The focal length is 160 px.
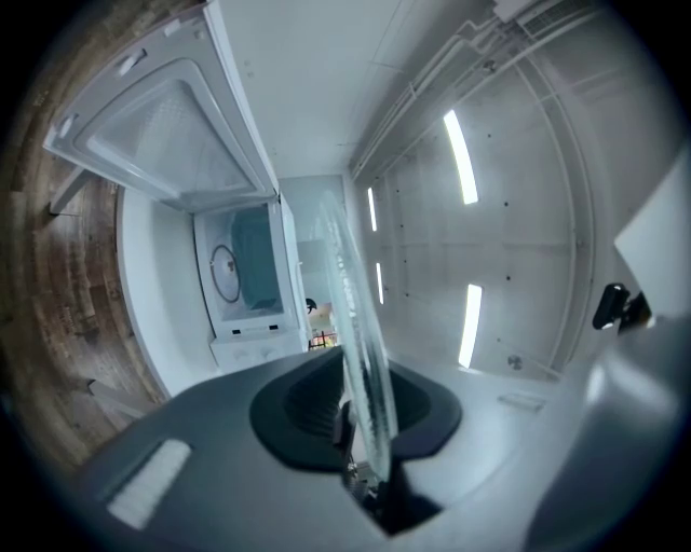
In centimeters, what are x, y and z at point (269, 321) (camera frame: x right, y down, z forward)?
(-16.5, 11.2, 34.4)

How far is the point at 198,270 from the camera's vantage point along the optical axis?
0.913 feet

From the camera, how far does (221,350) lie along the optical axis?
0.288 meters

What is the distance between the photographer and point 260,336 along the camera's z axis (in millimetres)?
316

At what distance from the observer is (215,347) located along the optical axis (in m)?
0.284

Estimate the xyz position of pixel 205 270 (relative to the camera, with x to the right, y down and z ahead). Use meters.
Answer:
(-0.286, -0.006, 0.283)

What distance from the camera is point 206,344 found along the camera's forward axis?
0.891 ft

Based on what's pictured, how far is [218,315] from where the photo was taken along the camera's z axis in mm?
304

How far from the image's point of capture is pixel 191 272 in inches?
10.06

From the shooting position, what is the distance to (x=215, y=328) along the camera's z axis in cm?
30.5
